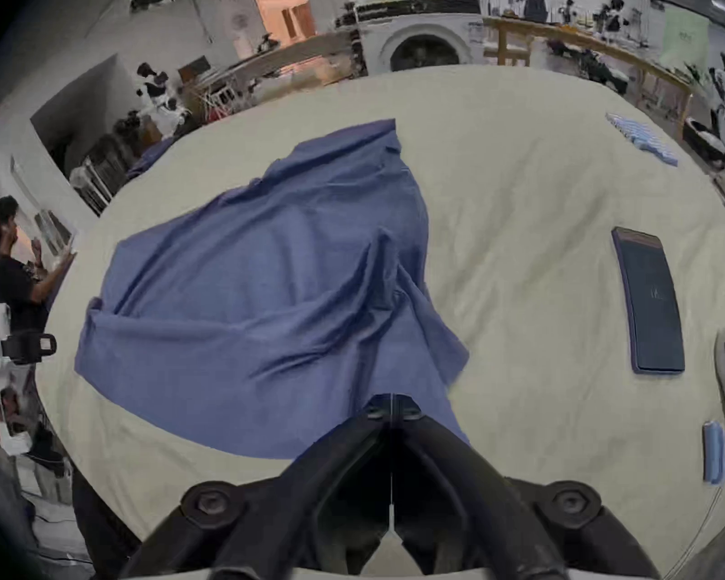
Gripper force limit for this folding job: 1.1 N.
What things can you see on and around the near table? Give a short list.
Blue cloth, pale table cover, dark phone-like object, small blue items, black gripper, a person at the left
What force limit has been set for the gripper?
The gripper force limit is set to 1.1 N.
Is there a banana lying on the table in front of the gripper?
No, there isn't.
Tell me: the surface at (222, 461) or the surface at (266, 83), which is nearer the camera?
The surface at (222, 461), I think.
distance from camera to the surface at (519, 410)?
Close to 14.9 cm.
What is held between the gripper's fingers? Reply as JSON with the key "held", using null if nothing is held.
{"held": null}
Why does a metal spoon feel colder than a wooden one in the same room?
Metal conducts heat away from your hand faster than wood does.
